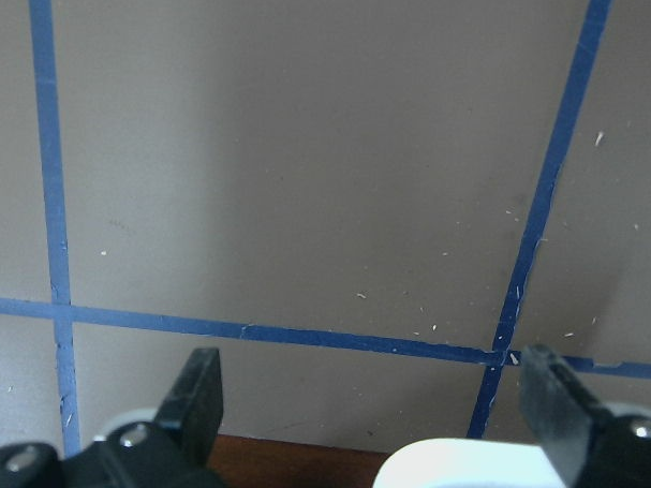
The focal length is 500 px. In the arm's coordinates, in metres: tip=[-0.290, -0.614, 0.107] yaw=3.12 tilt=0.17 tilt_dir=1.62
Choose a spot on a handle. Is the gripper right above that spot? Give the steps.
Handle: pixel (467, 468)
Where the gripper would land: (358, 232)
Offset right in the image ~ 0.023 m
Offset up in the image ~ -0.014 m
Image right, in the arm's axes = (cos(yaw), sin(yaw)) = (cos(3.12), sin(3.12)) = (-1.000, 0.022)
Image up, in the arm's axes = (-sin(yaw), cos(yaw)) = (-0.022, -1.000)
Move = offset right * image right + offset up * image up = 0.023 * (-1.000, 0.022) + (-0.014) * (-0.022, -1.000) = (-0.023, 0.015) m
Goal = tip + move = (-0.290, -0.614) + (-0.023, 0.015) = (-0.313, -0.599) m
Distance to move = sqrt((-0.023)**2 + 0.015**2) = 0.027 m
Lined up (within 0.02 m)? 0.027 >= 0.02, so no
